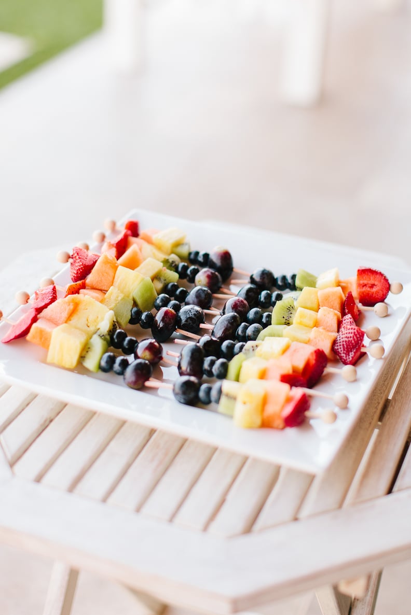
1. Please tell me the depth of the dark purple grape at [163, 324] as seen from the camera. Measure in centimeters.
68.9 centimeters
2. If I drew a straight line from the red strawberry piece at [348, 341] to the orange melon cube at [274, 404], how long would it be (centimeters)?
7.8 centimeters
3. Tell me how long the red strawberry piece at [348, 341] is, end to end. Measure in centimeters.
3.2 centimeters
